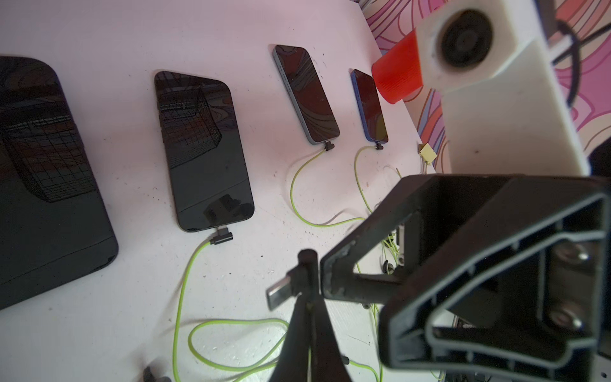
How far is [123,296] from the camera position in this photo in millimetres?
154

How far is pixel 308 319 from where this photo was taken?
3.03 inches

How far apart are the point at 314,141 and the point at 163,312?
0.244 m

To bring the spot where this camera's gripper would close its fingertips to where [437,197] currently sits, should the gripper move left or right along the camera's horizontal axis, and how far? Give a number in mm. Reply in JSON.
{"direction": "right", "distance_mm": 70}

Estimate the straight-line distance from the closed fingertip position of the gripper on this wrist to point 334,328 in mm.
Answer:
196

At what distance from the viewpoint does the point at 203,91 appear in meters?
0.226

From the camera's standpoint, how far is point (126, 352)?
0.484 ft

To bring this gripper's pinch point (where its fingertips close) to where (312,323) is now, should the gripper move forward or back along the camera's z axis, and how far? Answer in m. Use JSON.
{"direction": "back", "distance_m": 0.020}

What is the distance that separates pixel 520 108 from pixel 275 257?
0.216 metres

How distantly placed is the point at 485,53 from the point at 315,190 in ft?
0.745

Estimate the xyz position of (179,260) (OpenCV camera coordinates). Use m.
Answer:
(-0.107, 0.058, 0.180)

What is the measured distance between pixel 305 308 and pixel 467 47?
117 mm

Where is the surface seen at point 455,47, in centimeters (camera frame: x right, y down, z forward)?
(6.3, -5.6, 9.0)

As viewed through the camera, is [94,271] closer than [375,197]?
Yes

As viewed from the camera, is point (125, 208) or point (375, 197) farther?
point (375, 197)

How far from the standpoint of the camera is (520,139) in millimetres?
97

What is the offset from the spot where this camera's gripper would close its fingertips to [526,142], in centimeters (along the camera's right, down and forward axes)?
(9.9, -7.0, 0.1)

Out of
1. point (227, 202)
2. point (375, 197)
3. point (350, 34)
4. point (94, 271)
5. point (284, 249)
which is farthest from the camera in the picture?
point (350, 34)

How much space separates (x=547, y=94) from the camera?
0.274ft

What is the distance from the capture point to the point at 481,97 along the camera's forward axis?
3.92 inches

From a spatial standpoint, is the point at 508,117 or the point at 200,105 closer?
the point at 508,117

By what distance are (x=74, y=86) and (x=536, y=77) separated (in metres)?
0.288

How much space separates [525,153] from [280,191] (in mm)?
210

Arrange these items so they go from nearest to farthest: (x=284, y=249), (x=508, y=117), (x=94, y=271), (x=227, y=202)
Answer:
(x=508, y=117)
(x=94, y=271)
(x=227, y=202)
(x=284, y=249)

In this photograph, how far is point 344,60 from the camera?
0.438 m

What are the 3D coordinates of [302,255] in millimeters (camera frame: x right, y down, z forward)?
(-2, 26, 88)

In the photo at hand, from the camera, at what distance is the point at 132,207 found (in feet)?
0.560
